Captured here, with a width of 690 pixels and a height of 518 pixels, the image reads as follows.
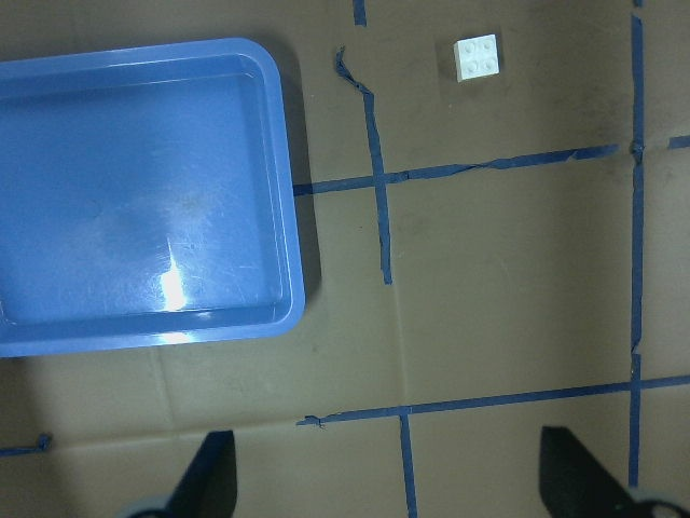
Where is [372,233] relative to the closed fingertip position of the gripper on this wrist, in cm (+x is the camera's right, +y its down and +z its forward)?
(0.9, -8.1, 32.0)

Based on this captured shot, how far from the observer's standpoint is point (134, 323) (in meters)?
0.492

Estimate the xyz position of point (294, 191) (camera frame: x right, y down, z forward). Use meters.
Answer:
(-0.053, -0.061, 0.471)

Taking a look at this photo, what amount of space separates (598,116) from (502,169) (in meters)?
0.097

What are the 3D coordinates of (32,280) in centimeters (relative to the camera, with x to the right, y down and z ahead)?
(-31.7, 2.4, 49.4)

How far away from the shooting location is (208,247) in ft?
1.587

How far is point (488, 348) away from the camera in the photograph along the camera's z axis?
0.505 meters

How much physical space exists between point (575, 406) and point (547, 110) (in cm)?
30.1

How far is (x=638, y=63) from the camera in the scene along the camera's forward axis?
442 millimetres

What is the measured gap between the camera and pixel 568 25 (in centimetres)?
43.6

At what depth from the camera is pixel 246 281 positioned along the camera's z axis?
1.611ft

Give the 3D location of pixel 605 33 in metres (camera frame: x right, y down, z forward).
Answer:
(0.224, -0.195, 0.437)

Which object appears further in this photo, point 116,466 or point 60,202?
point 116,466

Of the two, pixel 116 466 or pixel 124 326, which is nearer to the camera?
pixel 124 326

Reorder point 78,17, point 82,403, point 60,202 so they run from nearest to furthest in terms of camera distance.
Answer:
point 78,17, point 60,202, point 82,403

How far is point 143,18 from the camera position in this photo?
0.439m

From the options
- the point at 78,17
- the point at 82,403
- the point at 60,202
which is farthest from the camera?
the point at 82,403

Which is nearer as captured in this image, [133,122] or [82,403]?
[133,122]

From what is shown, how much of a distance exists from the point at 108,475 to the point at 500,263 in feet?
1.564

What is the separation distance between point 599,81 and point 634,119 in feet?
0.157

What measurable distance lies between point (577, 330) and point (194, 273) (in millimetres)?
385

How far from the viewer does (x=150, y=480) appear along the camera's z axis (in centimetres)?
54.5

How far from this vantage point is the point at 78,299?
0.498 m

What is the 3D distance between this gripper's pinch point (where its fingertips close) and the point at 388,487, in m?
0.430

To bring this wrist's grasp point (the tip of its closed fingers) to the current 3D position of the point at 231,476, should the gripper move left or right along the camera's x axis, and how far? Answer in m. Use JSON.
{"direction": "left", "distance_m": 0.045}

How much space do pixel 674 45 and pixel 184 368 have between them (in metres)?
0.554

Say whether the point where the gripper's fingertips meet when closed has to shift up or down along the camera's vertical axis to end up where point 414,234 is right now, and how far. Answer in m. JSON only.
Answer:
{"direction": "up", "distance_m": 0.080}
